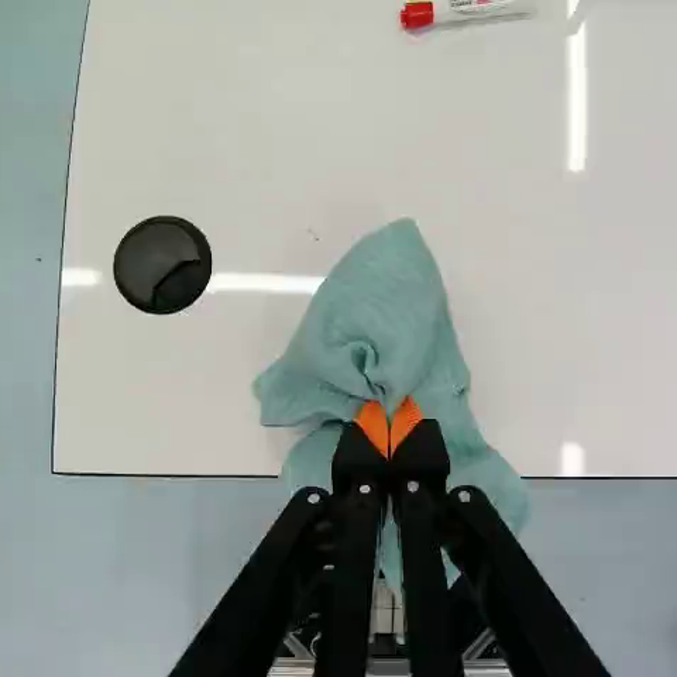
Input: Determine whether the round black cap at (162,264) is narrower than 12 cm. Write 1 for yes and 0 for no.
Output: 1
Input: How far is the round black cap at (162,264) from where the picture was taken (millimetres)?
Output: approx. 305 mm
